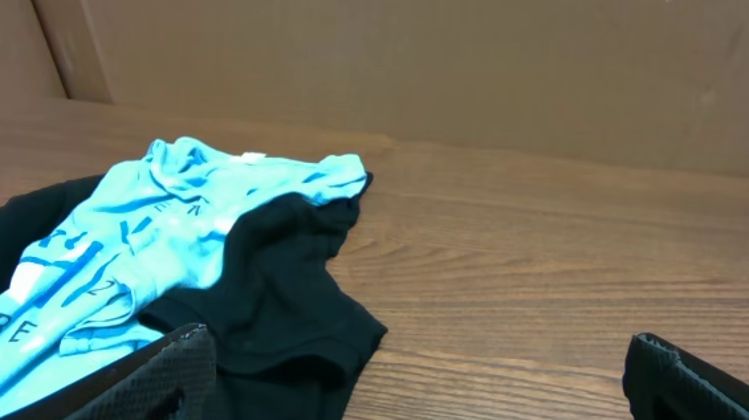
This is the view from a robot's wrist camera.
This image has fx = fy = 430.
Input: Gripper needs to go left or right to reach the black cloth near (x=284, y=288)?
Output: left
Input: What distance is the tee near (x=143, y=228) from the robot's fingertips, in meters?
Output: 0.326
Input: What's the forward offset of the black cloth near (x=284, y=288) from the fingertips along the tool axis, in meters?
Output: 0.177
